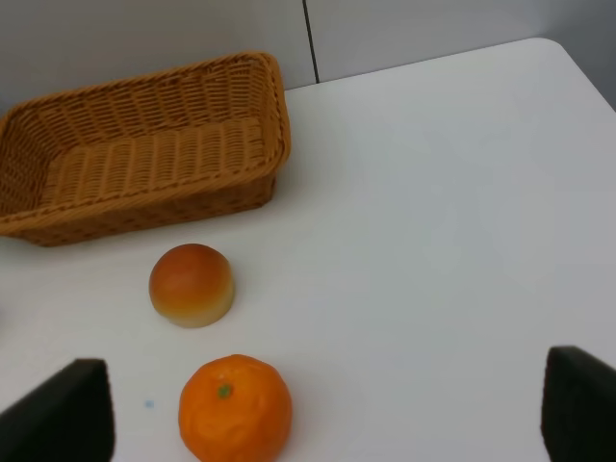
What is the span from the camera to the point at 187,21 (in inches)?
22.66

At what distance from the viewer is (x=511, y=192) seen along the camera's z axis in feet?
1.654

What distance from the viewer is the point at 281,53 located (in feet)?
2.030

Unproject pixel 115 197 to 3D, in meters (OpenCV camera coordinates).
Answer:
(-0.157, -0.031, 0.479)

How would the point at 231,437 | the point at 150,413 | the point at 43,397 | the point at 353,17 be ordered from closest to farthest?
1. the point at 43,397
2. the point at 231,437
3. the point at 150,413
4. the point at 353,17

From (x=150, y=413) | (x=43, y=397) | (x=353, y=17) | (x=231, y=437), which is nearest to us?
(x=43, y=397)

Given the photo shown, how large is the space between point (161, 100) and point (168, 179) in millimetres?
84

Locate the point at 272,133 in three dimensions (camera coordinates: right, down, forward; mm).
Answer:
(-31, -95, 536)

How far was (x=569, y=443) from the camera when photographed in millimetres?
109

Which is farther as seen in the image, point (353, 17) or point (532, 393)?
point (353, 17)

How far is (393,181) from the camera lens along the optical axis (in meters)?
0.535

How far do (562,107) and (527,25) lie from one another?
125 mm

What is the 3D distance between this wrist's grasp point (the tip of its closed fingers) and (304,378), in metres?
0.304

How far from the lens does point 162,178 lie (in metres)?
0.581

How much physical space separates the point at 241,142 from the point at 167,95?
0.087 meters

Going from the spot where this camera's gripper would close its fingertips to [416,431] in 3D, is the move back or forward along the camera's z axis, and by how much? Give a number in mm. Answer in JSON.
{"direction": "forward", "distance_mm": 259}

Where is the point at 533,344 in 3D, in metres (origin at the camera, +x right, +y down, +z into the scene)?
(0.158, 0.075, 0.407)

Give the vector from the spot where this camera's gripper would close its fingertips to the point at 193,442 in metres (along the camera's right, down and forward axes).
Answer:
(-0.070, 0.088, 0.217)

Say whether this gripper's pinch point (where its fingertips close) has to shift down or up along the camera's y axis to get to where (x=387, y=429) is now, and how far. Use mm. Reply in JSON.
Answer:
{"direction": "down", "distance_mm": 96}

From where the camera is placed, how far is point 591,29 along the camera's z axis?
0.650 m

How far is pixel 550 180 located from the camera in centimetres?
50.7

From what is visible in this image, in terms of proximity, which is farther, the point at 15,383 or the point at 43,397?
the point at 15,383

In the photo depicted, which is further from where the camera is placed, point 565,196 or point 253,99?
point 253,99

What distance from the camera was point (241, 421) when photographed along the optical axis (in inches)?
12.97

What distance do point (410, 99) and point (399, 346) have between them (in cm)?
29.8

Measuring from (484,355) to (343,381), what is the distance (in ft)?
0.329

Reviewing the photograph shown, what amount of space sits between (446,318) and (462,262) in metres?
0.055
